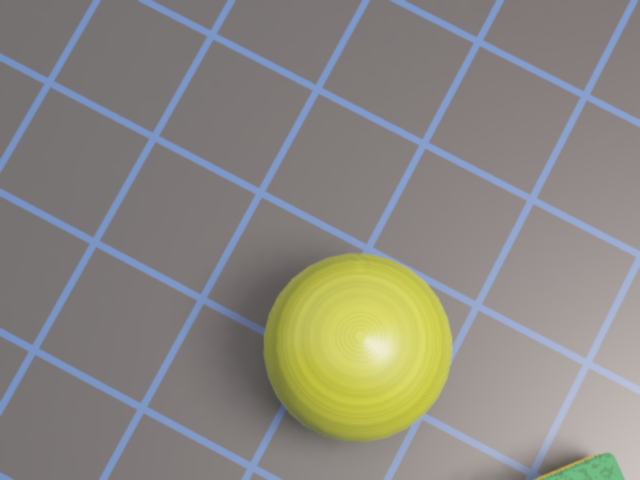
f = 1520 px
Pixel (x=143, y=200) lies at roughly 62.4 cm from the camera.
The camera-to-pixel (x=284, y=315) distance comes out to 55.8 cm.
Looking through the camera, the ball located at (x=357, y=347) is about 54.2 cm away.
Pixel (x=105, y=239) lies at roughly 62.1 cm from the camera.
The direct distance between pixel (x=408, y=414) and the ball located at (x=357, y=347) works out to 3.6 cm.
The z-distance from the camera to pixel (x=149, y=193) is 62.4 cm.
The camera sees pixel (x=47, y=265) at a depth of 61.9 cm.
